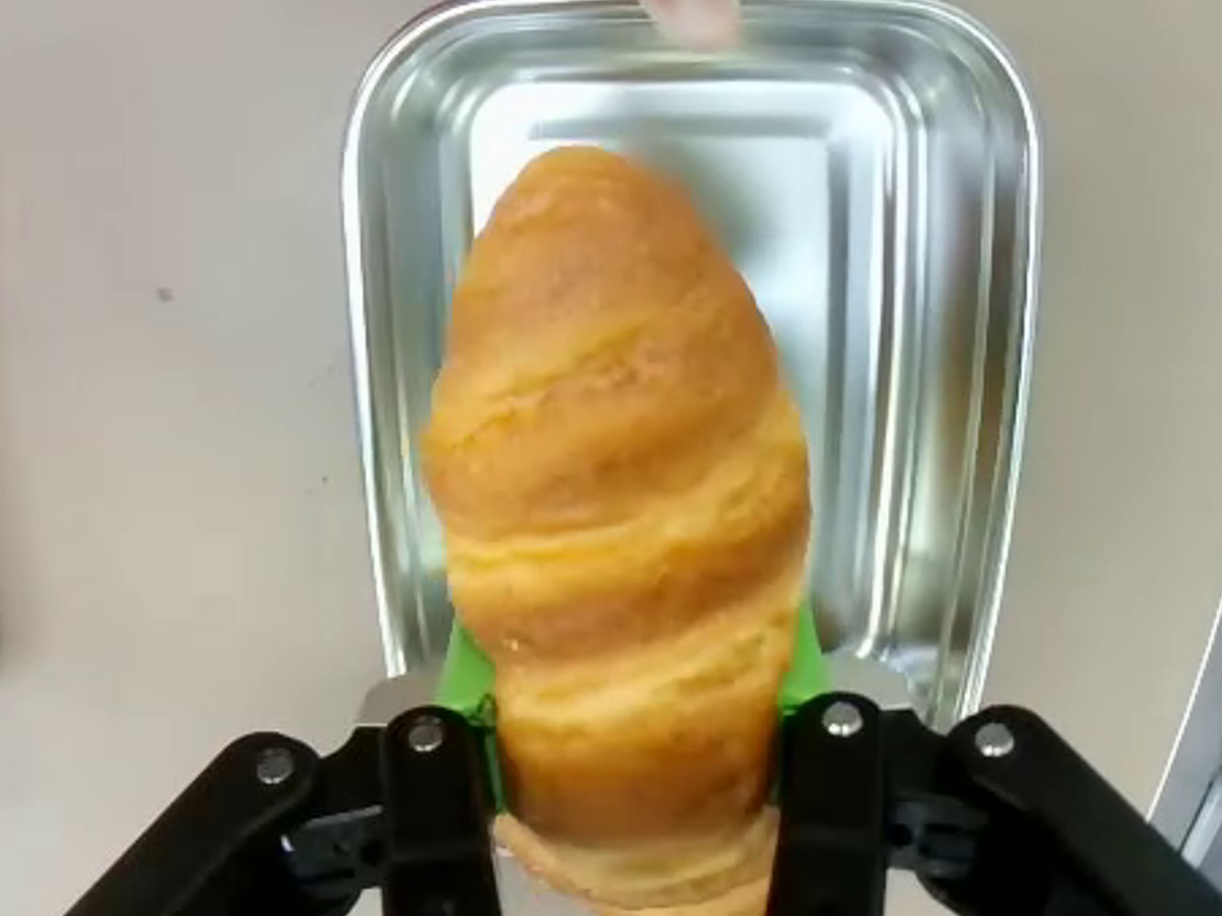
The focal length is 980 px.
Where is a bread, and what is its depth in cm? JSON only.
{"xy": [616, 440], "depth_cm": 10.4}
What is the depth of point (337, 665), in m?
0.257
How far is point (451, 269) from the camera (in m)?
0.218
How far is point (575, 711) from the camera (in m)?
0.107
